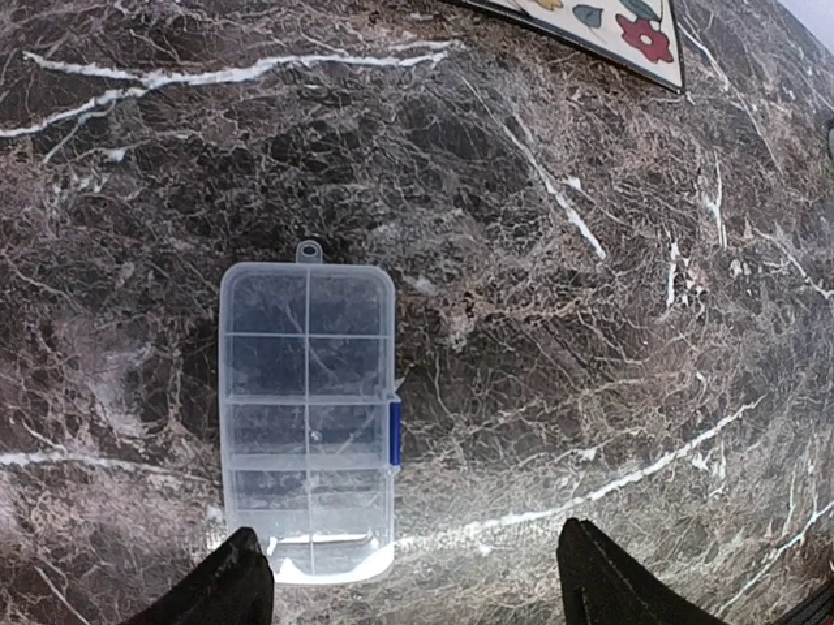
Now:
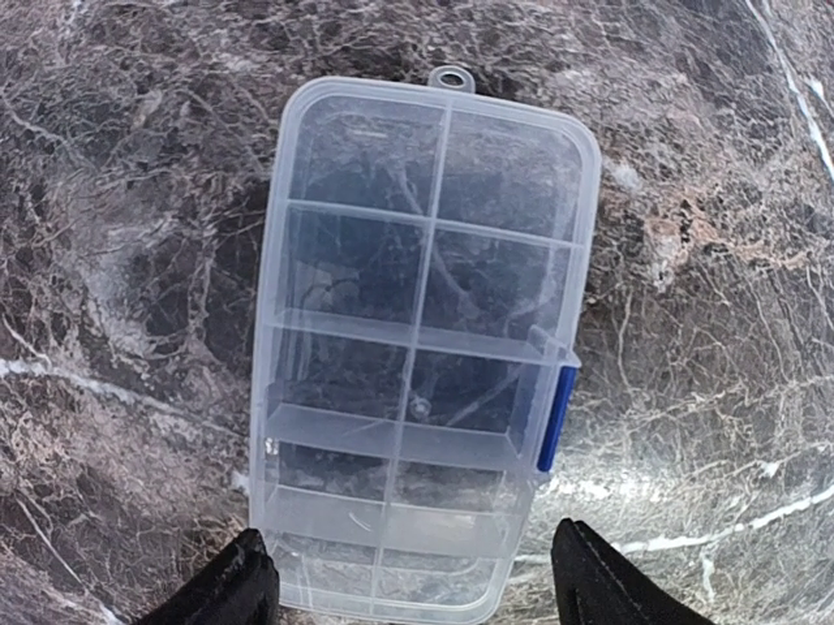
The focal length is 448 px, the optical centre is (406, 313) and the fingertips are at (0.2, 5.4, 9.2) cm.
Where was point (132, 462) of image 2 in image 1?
[134, 514]
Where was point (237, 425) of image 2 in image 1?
[208, 473]
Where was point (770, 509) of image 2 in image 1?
[603, 484]
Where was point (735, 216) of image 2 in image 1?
[507, 292]
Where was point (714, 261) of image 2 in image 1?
[495, 324]
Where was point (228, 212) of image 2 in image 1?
[187, 340]
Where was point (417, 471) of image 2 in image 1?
[324, 486]
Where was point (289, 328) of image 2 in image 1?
[237, 403]
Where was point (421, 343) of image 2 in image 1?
[311, 401]
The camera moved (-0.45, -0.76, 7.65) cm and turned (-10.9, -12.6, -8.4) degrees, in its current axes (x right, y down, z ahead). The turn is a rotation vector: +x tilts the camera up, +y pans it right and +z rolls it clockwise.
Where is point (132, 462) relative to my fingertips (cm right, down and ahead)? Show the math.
Same point in image 1: (134, 514)
Lens distortion: too large to triangulate
Depth by eye ≈ 11.4 cm
Right of the camera ≈ -8.4 cm
Down from the camera ≈ 4.6 cm
From the fingertips = (right, down, depth) − fingertips = (-8.4, 4.6, 11.4) − (0.2, 5.4, 9.2) = (-8.6, -0.8, 2.2) cm
Is that point where the fingertips would close? no
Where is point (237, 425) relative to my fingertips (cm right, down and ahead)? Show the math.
Same point in image 1: (208, 473)
Lens distortion: too large to triangulate
Depth by eye ≈ 11.2 cm
Right of the camera ≈ -4.5 cm
Down from the camera ≈ 3.0 cm
From the fingertips = (right, down, depth) − fingertips = (-4.5, 3.0, 11.2) − (0.2, 5.4, 9.2) = (-4.7, -2.4, 2.0) cm
Is that point where the fingertips would close? no
